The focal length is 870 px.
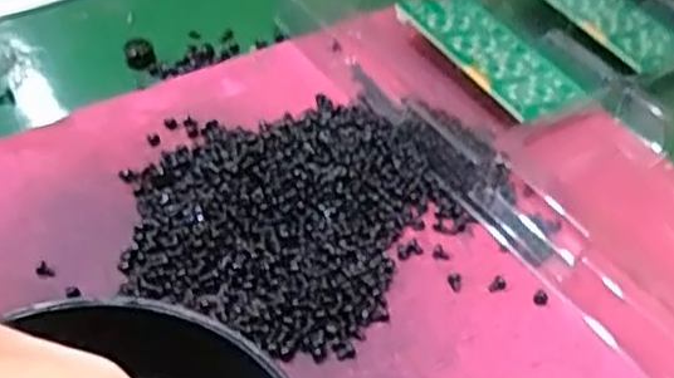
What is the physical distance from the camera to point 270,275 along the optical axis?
0.31 metres

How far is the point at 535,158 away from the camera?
35.9 cm

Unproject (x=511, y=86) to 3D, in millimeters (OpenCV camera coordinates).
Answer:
(74, -44, 375)

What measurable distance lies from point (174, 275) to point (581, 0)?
244 mm

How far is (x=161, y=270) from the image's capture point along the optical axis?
0.31m

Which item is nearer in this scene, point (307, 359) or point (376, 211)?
point (307, 359)

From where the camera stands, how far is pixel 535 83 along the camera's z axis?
38.2cm

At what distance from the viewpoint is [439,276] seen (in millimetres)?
319

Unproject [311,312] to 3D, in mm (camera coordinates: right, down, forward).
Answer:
(-9, 42, 300)

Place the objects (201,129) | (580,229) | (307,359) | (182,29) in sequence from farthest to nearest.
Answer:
(182,29)
(201,129)
(580,229)
(307,359)

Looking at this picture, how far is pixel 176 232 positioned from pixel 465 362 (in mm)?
115

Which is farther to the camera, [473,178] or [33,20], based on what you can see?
[33,20]

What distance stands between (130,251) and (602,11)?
25.0cm

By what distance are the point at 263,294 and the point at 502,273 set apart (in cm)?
8.7

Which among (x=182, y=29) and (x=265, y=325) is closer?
(x=265, y=325)

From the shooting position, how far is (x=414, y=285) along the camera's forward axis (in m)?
0.32

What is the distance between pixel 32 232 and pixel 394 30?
0.611ft

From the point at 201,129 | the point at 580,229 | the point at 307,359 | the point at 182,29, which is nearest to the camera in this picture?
the point at 307,359

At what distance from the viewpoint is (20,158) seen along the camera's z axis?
363 mm

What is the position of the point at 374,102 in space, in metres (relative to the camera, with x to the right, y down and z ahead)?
(0.016, -0.037, 0.379)

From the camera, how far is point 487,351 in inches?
11.68

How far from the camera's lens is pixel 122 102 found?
0.38 meters

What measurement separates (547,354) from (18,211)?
0.687 ft
